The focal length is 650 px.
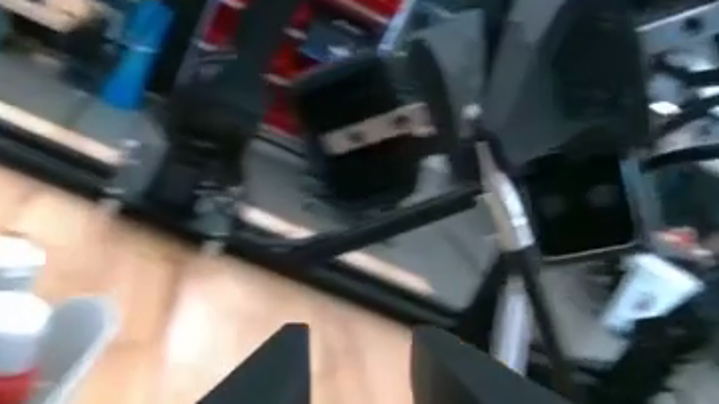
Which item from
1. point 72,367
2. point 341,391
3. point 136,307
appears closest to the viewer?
point 72,367

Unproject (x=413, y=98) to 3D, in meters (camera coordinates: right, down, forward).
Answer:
(0.021, -0.041, 0.264)

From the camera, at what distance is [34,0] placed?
1.774m

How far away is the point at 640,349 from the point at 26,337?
2.483 feet

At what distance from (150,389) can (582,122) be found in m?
0.313

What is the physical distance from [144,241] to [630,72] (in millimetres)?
482

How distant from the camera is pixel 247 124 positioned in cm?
60.5

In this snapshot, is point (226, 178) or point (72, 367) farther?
point (226, 178)

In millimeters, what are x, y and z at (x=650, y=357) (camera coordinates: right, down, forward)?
(352, 190, 801)

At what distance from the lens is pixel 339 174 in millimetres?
277

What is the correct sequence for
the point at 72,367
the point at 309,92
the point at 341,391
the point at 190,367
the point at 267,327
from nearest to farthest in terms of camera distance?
the point at 309,92, the point at 72,367, the point at 190,367, the point at 341,391, the point at 267,327

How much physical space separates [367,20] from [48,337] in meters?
4.491

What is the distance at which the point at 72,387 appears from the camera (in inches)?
9.97

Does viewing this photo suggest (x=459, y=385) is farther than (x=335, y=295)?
No

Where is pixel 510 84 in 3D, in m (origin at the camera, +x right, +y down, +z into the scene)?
(0.040, -0.031, 0.181)

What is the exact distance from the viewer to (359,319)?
0.671 m

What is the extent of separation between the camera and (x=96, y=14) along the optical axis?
202.2 cm

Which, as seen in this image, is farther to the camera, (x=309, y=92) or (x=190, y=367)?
(x=190, y=367)

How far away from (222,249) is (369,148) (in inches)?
16.11

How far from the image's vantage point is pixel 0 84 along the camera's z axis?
3.318 meters

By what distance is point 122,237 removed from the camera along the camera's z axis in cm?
57.2

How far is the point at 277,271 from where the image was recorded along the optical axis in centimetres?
67.5

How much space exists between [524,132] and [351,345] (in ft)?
1.488
